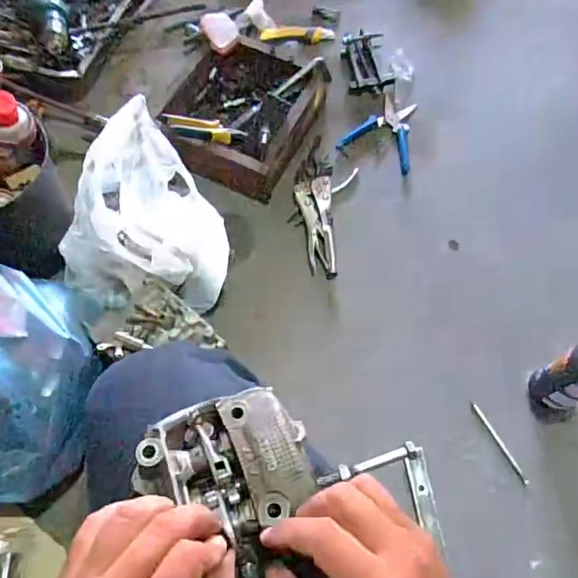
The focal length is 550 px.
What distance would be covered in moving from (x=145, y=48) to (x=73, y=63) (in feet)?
0.506

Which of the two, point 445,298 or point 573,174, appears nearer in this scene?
point 445,298

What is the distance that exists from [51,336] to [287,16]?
0.809 m

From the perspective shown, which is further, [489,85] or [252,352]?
[489,85]

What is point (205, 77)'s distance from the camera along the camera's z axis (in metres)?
0.957

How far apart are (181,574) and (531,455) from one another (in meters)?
0.606

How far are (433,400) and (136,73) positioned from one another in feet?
2.598

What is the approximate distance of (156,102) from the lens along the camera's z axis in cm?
99.7

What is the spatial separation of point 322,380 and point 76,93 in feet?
2.171

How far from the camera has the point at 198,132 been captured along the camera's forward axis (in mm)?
845

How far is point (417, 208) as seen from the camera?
914mm

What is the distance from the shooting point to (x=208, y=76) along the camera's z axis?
3.140 ft

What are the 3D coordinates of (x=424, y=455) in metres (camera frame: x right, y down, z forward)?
(0.186, 0.228, 0.750)

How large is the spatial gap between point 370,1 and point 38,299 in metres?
0.876

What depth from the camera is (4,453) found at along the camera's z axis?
0.598 m

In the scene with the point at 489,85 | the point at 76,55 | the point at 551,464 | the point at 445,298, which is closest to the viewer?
the point at 551,464

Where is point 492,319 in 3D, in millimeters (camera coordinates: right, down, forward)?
(312, 47, 838)

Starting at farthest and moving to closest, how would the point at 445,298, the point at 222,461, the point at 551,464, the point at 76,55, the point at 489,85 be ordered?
the point at 489,85
the point at 76,55
the point at 445,298
the point at 551,464
the point at 222,461

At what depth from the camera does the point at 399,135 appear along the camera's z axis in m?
0.964

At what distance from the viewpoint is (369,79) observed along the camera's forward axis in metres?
0.998

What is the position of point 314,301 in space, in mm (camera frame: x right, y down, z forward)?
(40, 20, 859)

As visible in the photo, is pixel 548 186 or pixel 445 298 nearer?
pixel 445 298

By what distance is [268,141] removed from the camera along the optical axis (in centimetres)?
86.8
